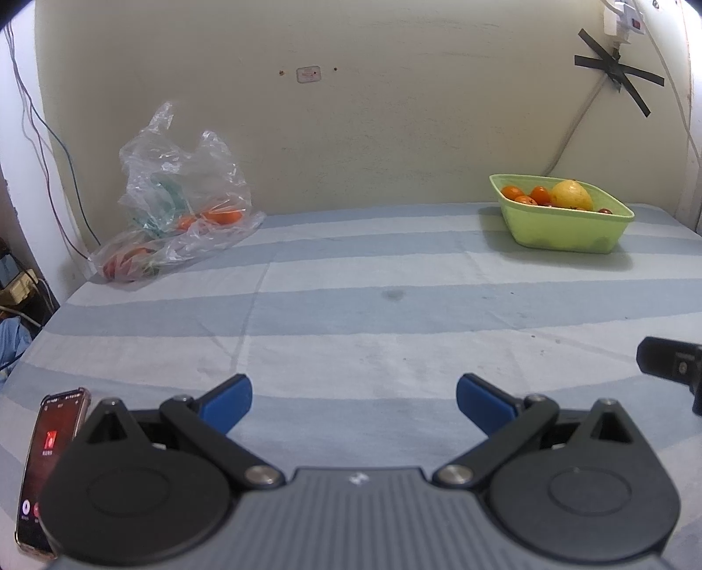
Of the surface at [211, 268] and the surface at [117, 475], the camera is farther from the surface at [211, 268].
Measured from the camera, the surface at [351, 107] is 42.6 centimeters away.
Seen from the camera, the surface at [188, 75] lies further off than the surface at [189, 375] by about 13.6 centimeters.
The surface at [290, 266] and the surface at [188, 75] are 38.0 centimeters apart.
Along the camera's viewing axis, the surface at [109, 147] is 43.6 centimeters out.
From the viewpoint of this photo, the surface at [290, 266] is 36.5 centimeters away.
